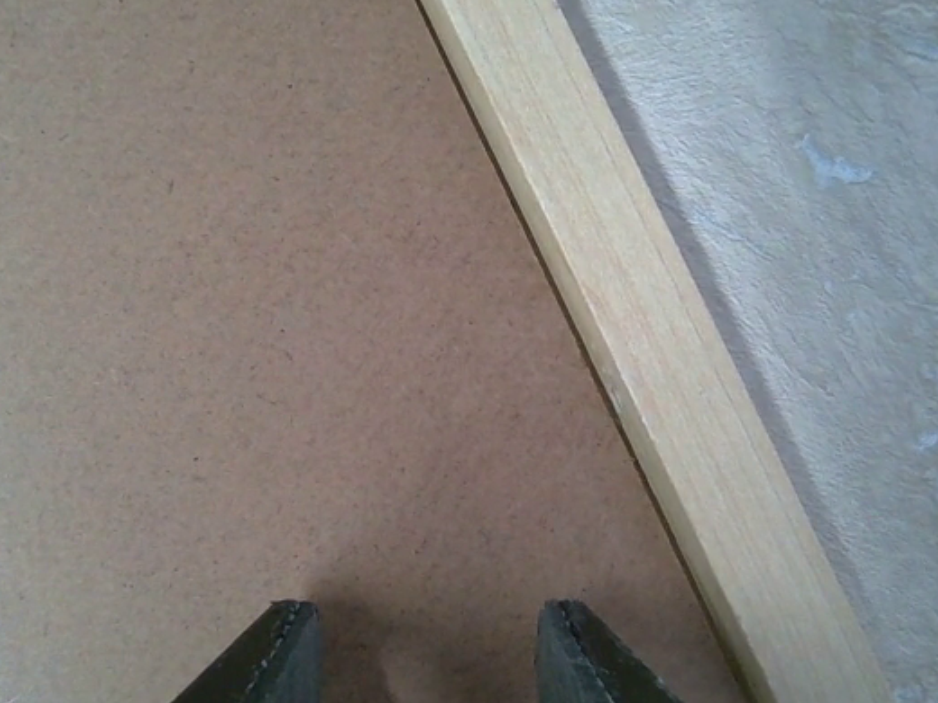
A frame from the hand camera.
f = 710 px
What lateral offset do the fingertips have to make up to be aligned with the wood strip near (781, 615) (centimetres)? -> right: 5.2 cm
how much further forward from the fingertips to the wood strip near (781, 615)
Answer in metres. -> 0.008 m
